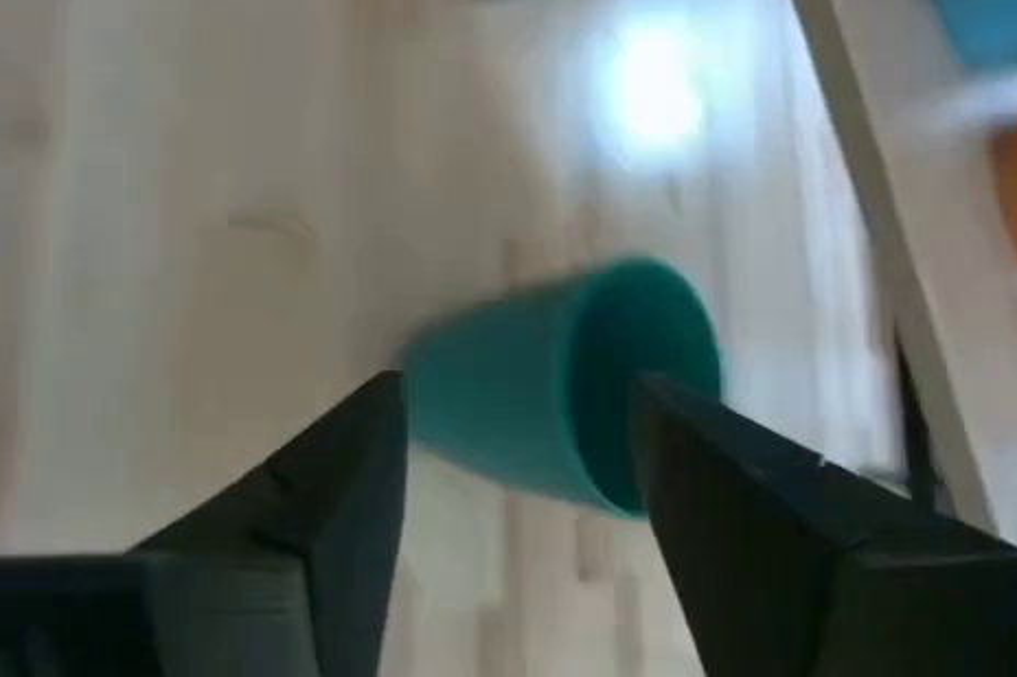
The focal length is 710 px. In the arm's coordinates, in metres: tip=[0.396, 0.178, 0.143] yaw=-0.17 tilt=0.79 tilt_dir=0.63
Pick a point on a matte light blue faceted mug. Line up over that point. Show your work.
Matte light blue faceted mug: at (524, 369)
Where the gripper would land: (234, 403)
Gap right in the image ≈ 0.056 m
Gap up in the image ≈ 0.010 m
Image right, in the arm's axes = (cos(yaw), sin(yaw)) = (cos(-0.17), sin(-0.17)) = (0.986, -0.169)
Image up, in the arm's axes = (-sin(yaw), cos(yaw)) = (0.169, 0.986)
Move = gap right × image right + gap up × image up = 0.056 × (0.986, -0.169) + 0.010 × (0.169, 0.986) = (0.057, 0.000) m
Target = tip + move = (0.396, 0.178) + (0.057, 0.000) = (0.453, 0.178) m
Distance to move = √(0.057² + 0.000²) = 0.057 m
Lined up before moving (within 0.02 m)? 0.057 ≥ 0.02, so no
